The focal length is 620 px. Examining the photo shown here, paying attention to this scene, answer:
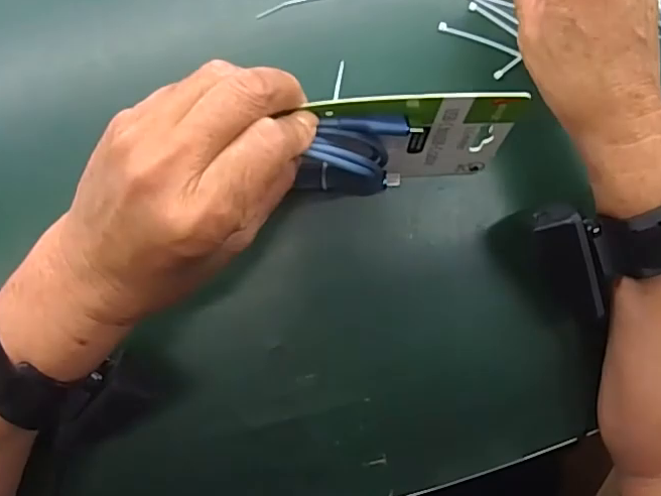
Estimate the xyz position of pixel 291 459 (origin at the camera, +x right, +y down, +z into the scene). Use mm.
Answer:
(-24, 130, 364)

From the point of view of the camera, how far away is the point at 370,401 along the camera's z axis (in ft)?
1.201

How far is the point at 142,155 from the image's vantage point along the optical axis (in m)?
0.221

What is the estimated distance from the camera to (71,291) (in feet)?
0.850

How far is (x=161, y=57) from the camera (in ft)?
1.196

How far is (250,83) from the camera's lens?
9.08 inches

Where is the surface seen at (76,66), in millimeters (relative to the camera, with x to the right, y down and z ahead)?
(-164, -115, 363)

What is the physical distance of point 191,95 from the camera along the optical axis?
9.22 inches

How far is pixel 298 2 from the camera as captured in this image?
0.366 meters

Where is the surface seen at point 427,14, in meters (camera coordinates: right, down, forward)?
(0.062, -0.149, 0.374)

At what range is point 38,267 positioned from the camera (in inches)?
10.38

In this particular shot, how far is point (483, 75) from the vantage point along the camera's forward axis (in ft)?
1.233

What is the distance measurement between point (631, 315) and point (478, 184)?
0.425ft

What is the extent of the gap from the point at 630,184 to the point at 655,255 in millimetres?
43
